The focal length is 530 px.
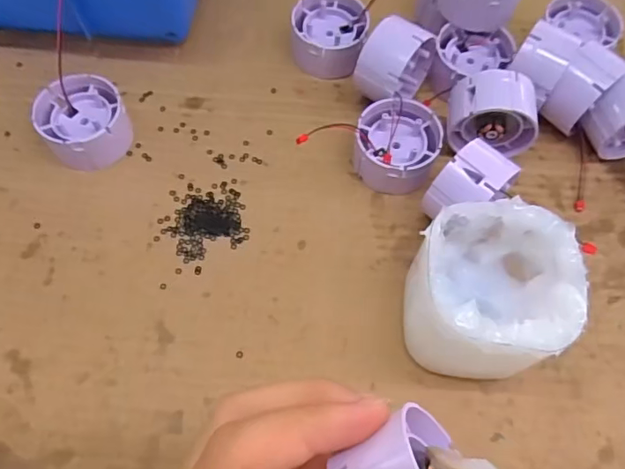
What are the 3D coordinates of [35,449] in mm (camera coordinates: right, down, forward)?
(-124, 96, 235)

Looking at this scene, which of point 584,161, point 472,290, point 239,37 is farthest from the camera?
point 239,37

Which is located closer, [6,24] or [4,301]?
[4,301]

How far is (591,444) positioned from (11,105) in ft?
1.176

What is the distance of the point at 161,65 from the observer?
13.13 inches

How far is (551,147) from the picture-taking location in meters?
0.311

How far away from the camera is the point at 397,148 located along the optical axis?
0.293 meters

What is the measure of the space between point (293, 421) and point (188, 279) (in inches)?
5.75

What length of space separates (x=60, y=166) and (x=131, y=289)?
0.086m

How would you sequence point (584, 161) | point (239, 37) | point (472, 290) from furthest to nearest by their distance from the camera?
point (239, 37), point (584, 161), point (472, 290)

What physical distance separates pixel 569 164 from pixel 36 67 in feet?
1.066

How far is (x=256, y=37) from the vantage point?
33.8cm

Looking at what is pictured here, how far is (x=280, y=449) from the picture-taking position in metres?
0.140

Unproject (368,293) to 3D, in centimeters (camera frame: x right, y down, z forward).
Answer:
(2.8, 3.0, 27.1)

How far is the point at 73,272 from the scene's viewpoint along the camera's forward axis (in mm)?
271

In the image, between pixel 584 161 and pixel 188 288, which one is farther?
pixel 584 161

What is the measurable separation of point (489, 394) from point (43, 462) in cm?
20.5

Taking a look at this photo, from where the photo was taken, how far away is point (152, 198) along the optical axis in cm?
28.9

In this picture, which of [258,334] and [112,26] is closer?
[258,334]

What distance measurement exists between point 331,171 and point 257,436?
18.7 cm

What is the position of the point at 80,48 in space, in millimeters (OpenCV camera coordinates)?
(-147, -118, 336)

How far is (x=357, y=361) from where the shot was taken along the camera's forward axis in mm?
257

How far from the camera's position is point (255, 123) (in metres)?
0.314
